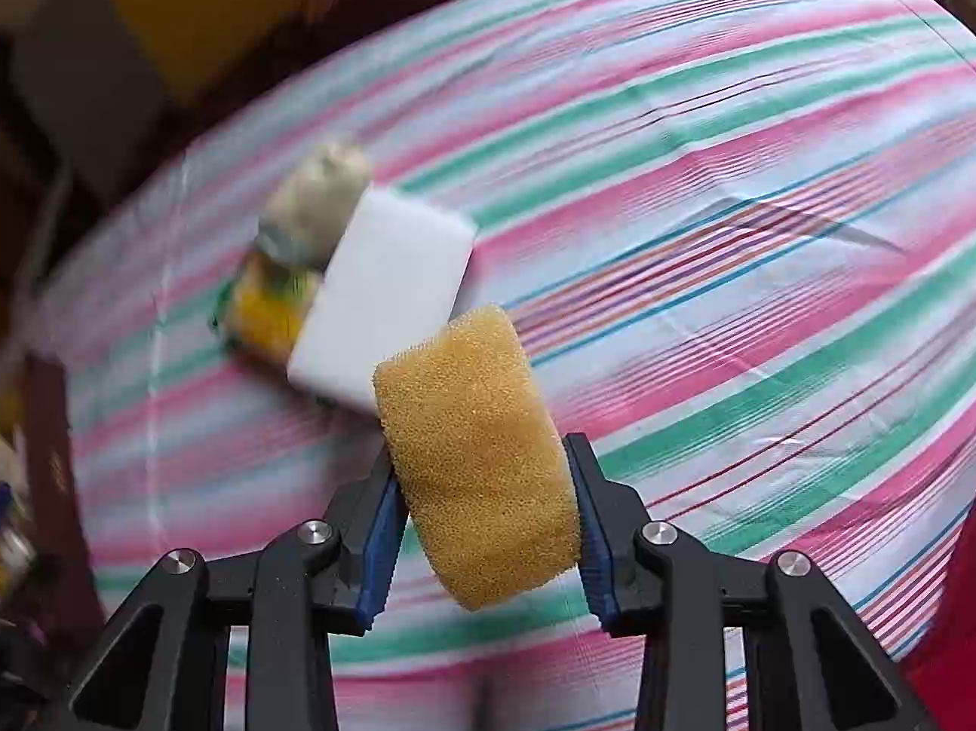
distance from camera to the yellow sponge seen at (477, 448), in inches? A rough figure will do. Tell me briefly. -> The estimated depth of the yellow sponge seen at (477, 448) from the camera is 4 inches.
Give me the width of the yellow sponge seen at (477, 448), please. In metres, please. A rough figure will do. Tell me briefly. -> To grasp the yellow sponge seen at (477, 448), the gripper must open about 0.04 metres.
